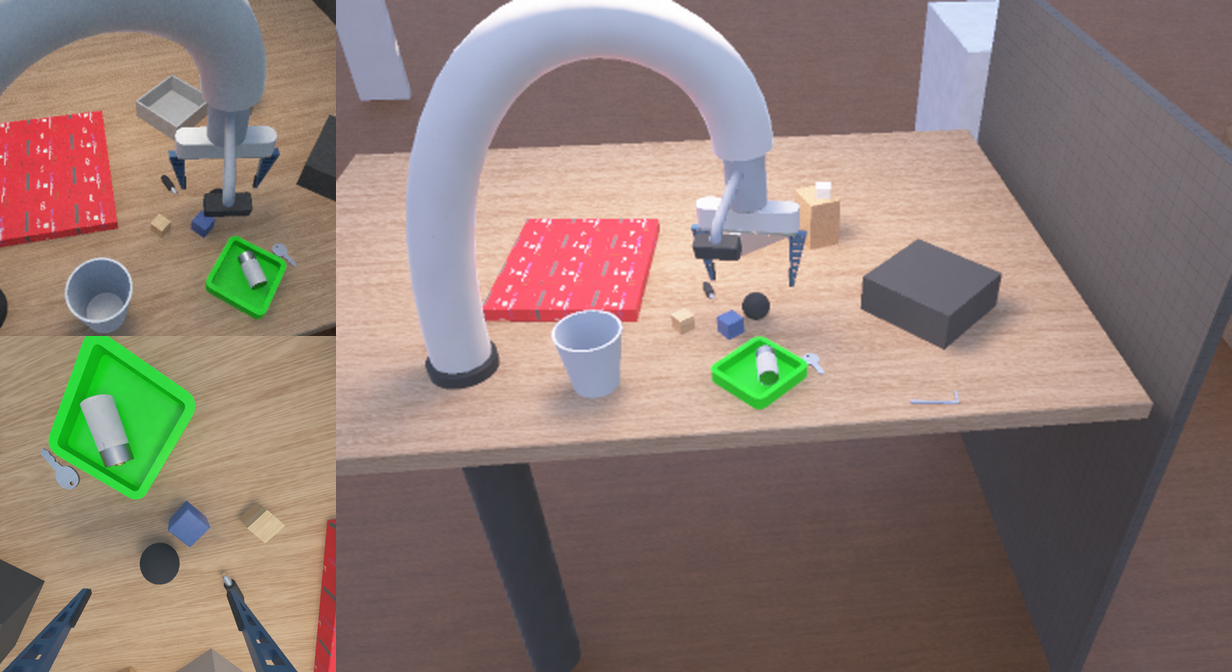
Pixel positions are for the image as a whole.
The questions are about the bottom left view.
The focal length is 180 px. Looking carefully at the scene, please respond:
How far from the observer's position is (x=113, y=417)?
0.449 ft

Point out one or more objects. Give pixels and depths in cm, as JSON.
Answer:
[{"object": "ball", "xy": [160, 563], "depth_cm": 16.0}, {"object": "cube", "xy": [188, 524], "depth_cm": 15.7}, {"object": "plug", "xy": [231, 584], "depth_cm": 19.4}, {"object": "key", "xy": [62, 471], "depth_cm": 17.4}, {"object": "battery", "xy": [107, 430], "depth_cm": 13.5}, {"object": "tray", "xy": [138, 410], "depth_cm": 15.3}]

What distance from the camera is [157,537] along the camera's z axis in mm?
193

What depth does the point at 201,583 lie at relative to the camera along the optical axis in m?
0.21

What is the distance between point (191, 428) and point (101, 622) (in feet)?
0.86

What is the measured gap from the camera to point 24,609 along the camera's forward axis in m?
0.20

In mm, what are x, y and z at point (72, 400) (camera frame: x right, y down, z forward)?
(-74, -81, 140)

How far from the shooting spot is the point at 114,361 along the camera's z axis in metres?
0.14

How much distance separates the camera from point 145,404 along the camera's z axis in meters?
0.15

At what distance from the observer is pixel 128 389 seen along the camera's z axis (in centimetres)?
14.8

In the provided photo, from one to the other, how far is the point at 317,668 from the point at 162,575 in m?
0.26

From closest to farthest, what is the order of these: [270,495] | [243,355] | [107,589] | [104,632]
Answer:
1. [243,355]
2. [270,495]
3. [107,589]
4. [104,632]

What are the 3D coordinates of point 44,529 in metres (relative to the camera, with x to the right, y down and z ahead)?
(-0.136, 0.027, 0.198)

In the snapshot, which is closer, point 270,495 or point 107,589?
point 270,495

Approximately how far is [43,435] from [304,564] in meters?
0.29

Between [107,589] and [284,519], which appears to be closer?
[284,519]

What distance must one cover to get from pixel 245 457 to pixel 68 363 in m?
0.17

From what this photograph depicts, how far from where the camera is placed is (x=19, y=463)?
0.18 metres
